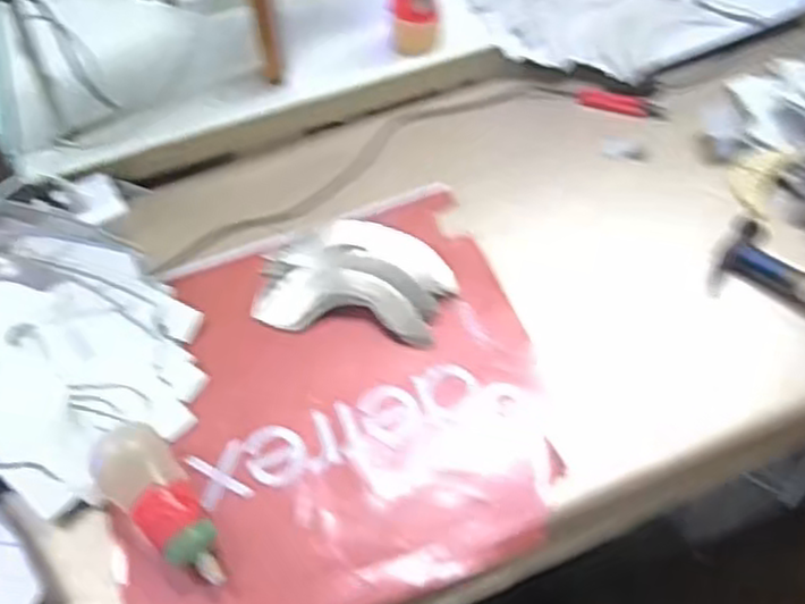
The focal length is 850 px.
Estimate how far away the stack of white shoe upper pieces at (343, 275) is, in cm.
86.8
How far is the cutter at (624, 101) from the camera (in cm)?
100.2
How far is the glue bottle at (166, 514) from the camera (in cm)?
71.3
